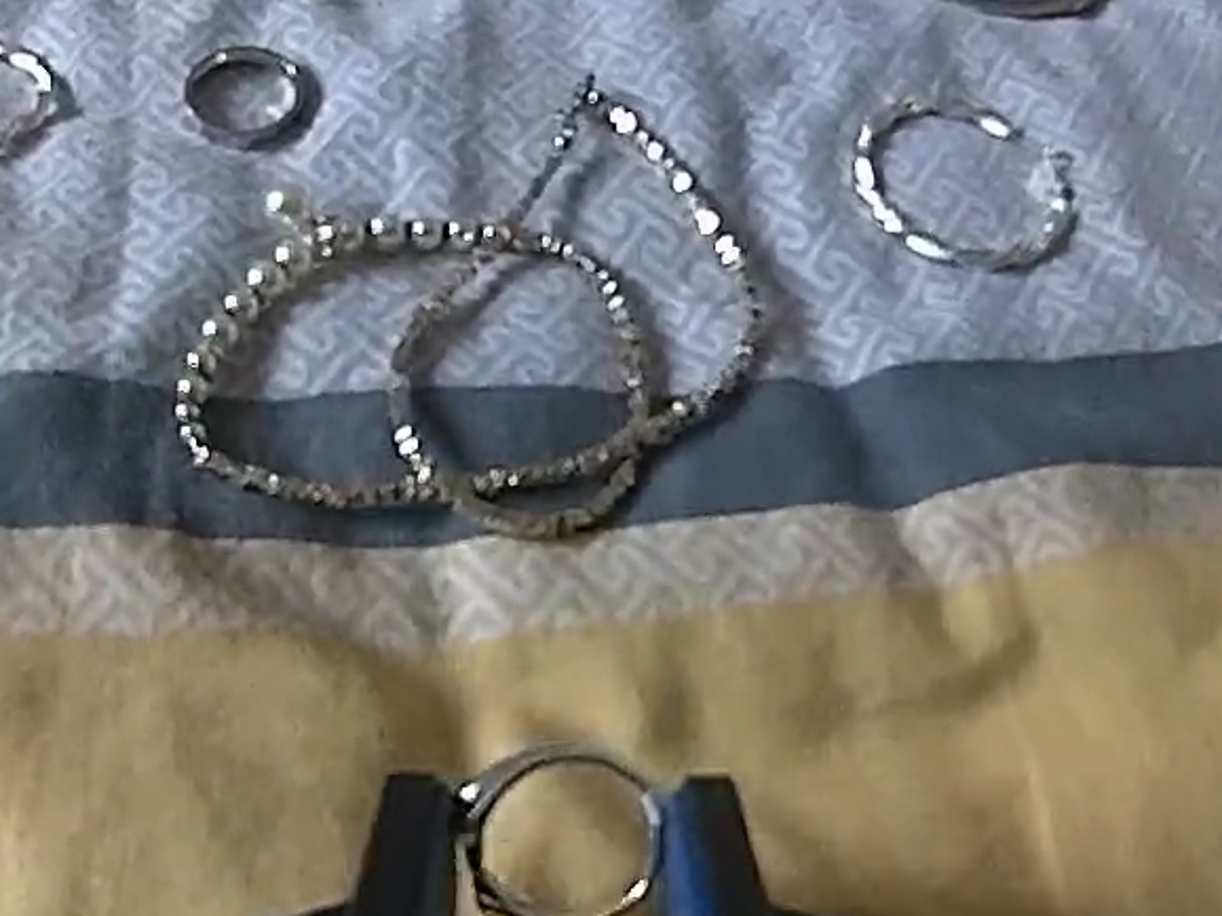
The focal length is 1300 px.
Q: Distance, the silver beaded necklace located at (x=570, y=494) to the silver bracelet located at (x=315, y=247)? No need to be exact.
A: 0.06m.
